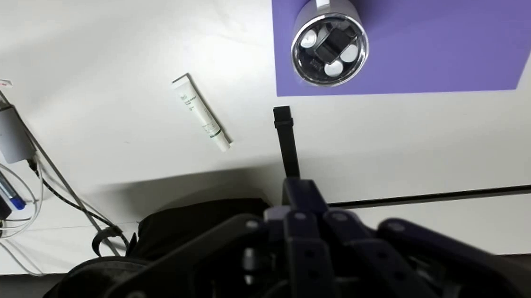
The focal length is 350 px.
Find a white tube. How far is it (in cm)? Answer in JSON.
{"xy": [201, 109], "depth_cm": 56.9}
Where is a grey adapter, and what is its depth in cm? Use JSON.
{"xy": [9, 135], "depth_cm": 65.1}
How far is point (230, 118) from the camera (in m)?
0.587
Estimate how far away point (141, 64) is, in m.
0.554
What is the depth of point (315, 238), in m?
0.107
